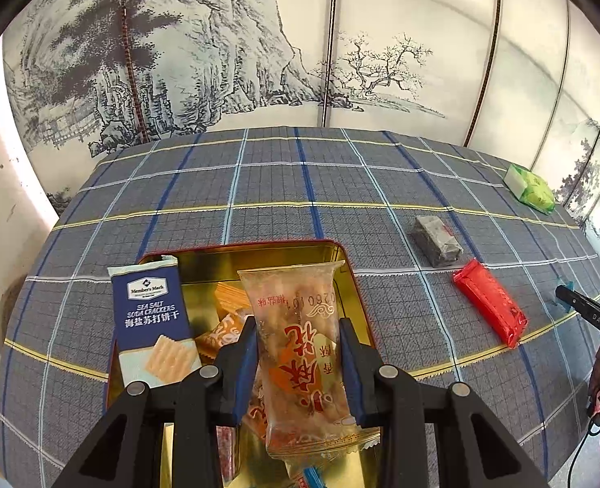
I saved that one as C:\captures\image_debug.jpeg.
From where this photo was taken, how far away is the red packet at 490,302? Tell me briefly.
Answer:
Maybe 20.7 cm.
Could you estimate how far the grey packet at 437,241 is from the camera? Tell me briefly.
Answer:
Maybe 24.5 cm.
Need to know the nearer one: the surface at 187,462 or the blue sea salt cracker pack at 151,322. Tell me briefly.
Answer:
That's the surface at 187,462.
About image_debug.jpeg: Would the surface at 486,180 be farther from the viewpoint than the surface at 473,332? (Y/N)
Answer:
Y
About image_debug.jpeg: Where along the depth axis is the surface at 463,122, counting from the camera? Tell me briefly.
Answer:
Its depth is about 60.8 cm.
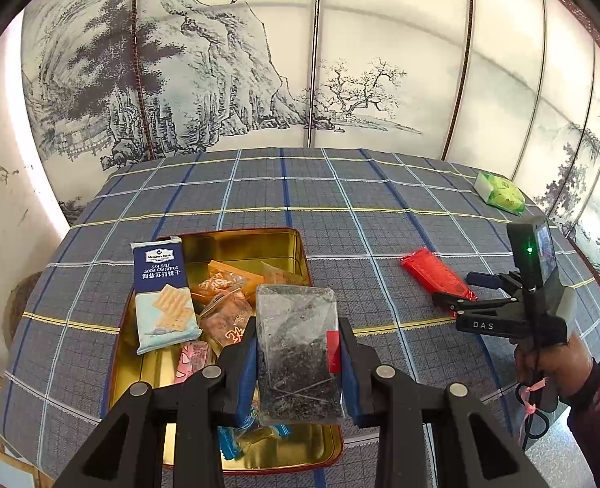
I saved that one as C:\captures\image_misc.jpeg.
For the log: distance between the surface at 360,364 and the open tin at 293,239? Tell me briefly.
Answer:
Looks like 20.8 cm.
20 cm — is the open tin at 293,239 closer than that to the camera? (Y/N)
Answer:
N
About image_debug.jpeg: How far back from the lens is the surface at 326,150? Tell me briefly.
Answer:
I'd say 43.0 cm.
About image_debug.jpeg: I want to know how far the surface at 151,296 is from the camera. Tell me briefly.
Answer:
Estimated at 14.7 cm.
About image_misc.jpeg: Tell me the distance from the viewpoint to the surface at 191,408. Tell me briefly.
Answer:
It's roughly 5.6 cm from the lens.
